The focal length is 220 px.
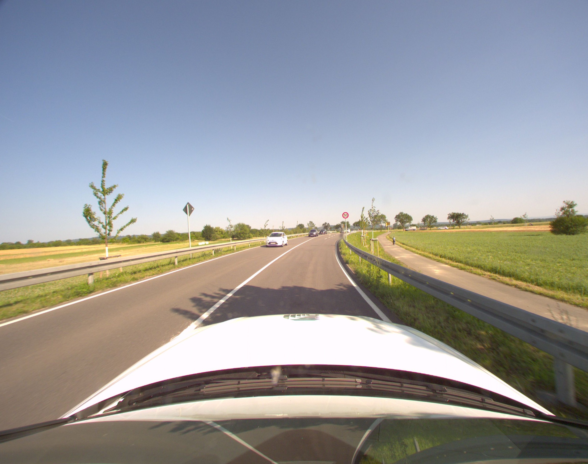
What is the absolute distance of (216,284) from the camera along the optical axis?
20.7 ft

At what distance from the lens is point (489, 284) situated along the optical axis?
11.8 meters

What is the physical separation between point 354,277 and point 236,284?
146 inches

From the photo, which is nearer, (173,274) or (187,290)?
(187,290)

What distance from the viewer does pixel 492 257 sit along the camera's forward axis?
17813 millimetres

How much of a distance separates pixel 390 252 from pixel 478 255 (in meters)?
9.84

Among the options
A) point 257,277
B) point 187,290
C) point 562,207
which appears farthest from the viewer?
point 562,207

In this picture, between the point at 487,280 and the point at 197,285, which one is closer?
the point at 197,285

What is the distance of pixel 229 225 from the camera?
81.2 ft

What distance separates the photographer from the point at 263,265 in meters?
9.89

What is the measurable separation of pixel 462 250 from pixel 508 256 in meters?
6.16

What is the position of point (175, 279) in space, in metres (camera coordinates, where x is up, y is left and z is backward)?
(-1.57, 3.96, -7.14)

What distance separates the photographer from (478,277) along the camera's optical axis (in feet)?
43.8

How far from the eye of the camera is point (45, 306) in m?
4.59

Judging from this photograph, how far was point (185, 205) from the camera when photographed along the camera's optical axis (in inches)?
489

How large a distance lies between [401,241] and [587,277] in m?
37.0

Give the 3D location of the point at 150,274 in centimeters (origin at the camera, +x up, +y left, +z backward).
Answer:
(-154, 530, -792)

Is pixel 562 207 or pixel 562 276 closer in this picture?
pixel 562 276

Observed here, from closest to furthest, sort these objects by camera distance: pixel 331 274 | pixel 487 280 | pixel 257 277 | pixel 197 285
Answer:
pixel 197 285 < pixel 257 277 < pixel 331 274 < pixel 487 280

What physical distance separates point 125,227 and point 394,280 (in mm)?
11809

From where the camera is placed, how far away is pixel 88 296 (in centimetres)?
529

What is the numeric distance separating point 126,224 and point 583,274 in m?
23.8

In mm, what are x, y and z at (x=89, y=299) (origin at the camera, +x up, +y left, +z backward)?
(-1540, 4722, -4989)
